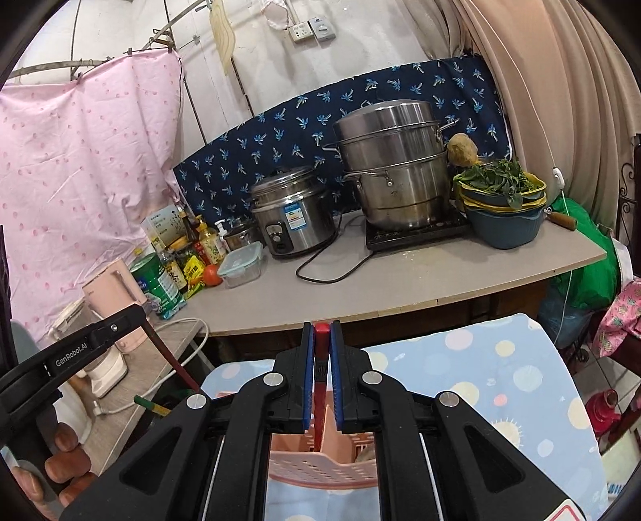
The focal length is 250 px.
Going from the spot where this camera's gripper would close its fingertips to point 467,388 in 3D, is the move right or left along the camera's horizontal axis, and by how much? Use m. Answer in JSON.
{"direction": "right", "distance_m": 0.202}

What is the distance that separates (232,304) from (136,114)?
943 mm

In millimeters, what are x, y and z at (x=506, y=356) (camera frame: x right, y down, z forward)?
(282, 133, 285)

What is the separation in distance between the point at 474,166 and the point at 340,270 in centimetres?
41.6

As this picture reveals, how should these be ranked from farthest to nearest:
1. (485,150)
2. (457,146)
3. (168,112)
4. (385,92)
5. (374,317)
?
1. (168,112)
2. (385,92)
3. (485,150)
4. (457,146)
5. (374,317)

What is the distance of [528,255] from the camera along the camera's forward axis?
413 millimetres

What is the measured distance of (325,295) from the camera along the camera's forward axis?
55.4 cm

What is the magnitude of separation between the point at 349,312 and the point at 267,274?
37.0cm

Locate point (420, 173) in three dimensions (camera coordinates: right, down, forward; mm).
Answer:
(231, -225, 518)

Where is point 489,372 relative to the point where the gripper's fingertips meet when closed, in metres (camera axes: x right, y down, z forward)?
(0.242, 0.114, 0.149)

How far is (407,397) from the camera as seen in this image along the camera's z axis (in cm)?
6.6

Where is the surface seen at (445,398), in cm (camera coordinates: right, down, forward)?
(3.9, 4.1, 6.4)

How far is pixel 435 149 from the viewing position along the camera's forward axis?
0.503 metres

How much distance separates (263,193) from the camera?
0.714m

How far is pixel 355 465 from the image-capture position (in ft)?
0.551

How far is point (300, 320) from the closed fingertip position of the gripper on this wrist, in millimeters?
388

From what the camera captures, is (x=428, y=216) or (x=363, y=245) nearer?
(x=428, y=216)

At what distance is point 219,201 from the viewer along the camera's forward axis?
1.079m

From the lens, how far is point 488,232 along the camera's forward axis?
0.470 meters

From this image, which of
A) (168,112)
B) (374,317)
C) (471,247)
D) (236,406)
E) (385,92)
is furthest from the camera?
(168,112)

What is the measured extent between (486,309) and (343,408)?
673 mm

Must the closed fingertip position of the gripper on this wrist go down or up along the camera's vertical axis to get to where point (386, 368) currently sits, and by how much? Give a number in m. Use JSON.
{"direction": "down", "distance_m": 0.123}

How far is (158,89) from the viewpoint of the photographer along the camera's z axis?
735 mm

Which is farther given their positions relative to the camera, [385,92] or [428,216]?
[385,92]

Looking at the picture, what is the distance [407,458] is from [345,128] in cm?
63.6

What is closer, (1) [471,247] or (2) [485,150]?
(1) [471,247]

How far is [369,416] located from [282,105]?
100.2 cm
